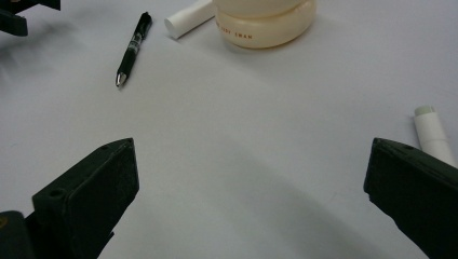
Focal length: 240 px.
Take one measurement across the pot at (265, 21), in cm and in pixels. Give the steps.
Real size ~ 9.0 cm
Opposite edges: (217, 24), (310, 24)
Size in pixels = 310 - 217 = 93 px
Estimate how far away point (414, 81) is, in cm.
18.0
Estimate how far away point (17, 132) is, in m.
0.23
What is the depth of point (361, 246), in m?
0.12
